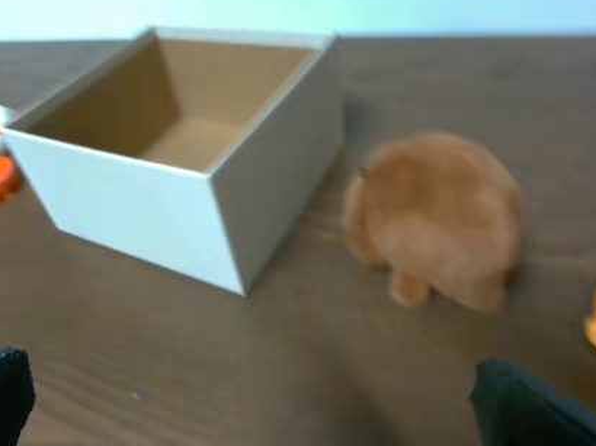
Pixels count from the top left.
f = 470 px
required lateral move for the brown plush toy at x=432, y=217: right
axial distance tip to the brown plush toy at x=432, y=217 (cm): 15.3
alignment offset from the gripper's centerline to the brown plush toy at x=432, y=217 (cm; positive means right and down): 9.5, 3.1
